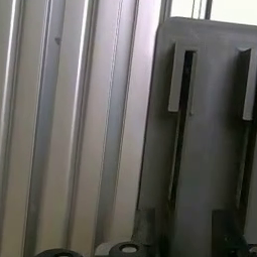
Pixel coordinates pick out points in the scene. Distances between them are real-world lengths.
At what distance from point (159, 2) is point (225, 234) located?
140 mm

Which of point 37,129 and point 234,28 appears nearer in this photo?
point 234,28

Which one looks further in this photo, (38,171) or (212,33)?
(38,171)

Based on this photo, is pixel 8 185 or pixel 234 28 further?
pixel 8 185

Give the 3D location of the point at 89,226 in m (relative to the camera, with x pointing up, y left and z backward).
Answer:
(-0.056, 0.022, -0.231)

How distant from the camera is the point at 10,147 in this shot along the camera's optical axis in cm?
23.1

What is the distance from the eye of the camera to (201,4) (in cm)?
21.7

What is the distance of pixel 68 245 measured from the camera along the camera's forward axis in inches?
9.18

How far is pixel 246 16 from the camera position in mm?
215

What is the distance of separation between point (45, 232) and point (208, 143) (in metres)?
0.106

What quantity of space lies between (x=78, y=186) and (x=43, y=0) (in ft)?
0.352

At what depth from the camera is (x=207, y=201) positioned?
0.713 feet

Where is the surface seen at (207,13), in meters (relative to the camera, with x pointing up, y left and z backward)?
(0.064, -0.044, -0.217)

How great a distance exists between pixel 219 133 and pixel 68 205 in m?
0.094

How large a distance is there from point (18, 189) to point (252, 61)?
14.7 cm

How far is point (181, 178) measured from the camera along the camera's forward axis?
217mm

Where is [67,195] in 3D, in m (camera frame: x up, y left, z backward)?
(-0.038, 0.035, -0.230)

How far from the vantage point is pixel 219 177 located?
0.708 feet

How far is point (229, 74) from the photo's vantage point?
0.211 metres

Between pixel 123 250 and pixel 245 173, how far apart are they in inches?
4.48

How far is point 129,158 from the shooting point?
0.226 metres
